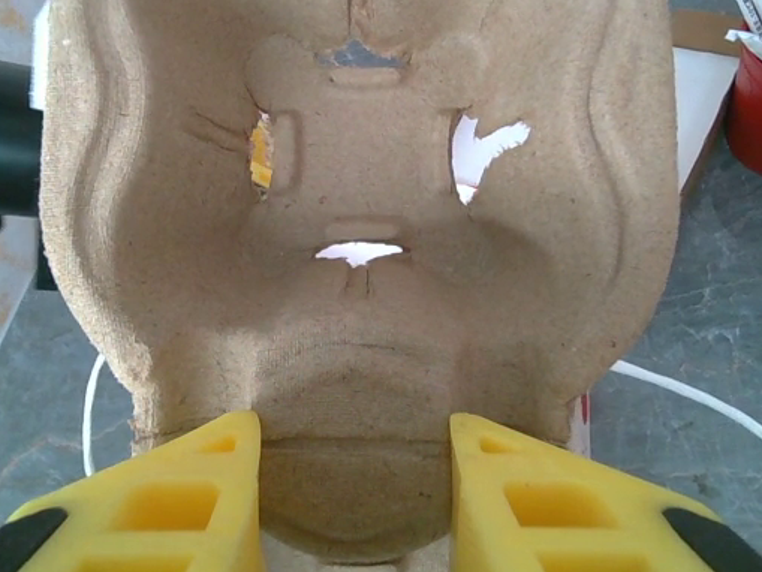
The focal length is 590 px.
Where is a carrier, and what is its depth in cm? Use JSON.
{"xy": [355, 138], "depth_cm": 13.3}
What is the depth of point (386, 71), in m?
0.13
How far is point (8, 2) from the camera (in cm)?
76.6
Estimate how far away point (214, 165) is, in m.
0.12
